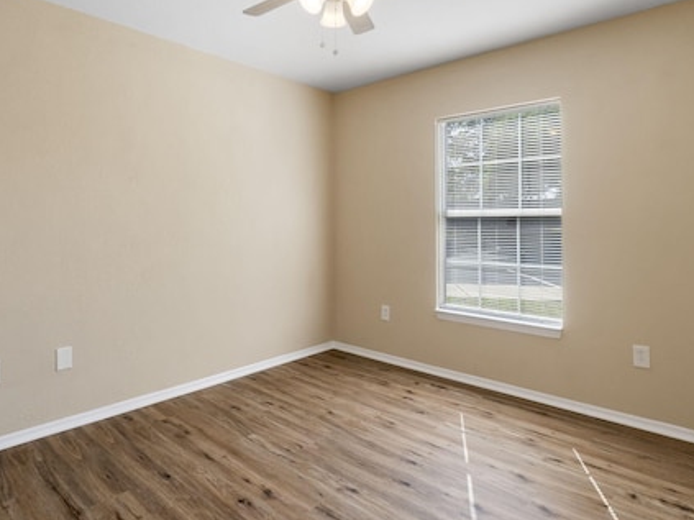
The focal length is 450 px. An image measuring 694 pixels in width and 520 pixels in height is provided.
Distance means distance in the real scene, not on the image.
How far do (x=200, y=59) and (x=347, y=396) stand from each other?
263 cm

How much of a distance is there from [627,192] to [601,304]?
695 millimetres

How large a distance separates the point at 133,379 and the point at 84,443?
0.52m

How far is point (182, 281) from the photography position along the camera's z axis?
3.14 m

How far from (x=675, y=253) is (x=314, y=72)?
2768 mm

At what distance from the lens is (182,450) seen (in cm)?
242

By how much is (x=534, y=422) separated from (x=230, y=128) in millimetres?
2865

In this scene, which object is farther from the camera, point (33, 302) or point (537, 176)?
point (537, 176)

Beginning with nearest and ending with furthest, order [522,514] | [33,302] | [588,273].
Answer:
[522,514]
[33,302]
[588,273]

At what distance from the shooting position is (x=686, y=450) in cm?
261

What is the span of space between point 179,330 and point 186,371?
0.30 m

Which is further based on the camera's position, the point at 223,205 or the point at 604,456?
the point at 223,205

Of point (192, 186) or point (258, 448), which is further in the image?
point (192, 186)

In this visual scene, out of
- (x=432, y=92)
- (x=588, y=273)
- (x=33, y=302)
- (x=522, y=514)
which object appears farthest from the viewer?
(x=432, y=92)

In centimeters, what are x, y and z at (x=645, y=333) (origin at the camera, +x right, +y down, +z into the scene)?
(172, 41, 284)

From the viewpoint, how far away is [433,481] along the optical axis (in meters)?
2.24

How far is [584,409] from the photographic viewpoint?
120 inches

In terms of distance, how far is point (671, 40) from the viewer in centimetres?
263

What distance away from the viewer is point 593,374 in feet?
9.93

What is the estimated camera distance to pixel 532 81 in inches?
123

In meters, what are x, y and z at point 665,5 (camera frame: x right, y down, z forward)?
(1.79, -1.45, 2.63)

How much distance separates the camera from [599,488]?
223 cm

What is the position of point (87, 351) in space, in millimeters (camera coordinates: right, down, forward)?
(-1586, 554, 2666)
